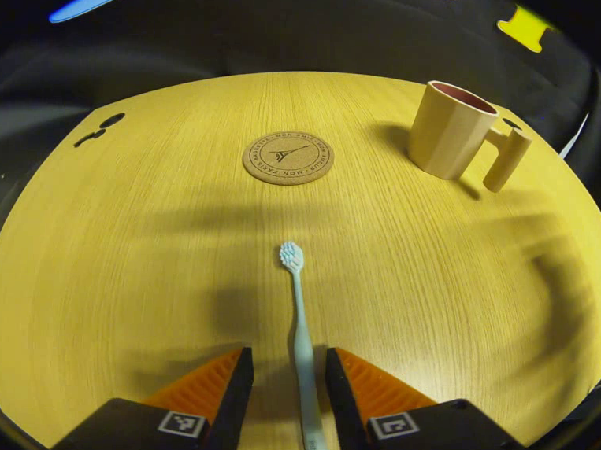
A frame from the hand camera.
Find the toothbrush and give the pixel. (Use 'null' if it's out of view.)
(302, 352)
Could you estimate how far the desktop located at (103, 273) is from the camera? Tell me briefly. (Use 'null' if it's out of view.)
The distance between the lens and the desktop located at (103, 273) is 16.8 centimeters.
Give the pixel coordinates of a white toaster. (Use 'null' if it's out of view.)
null
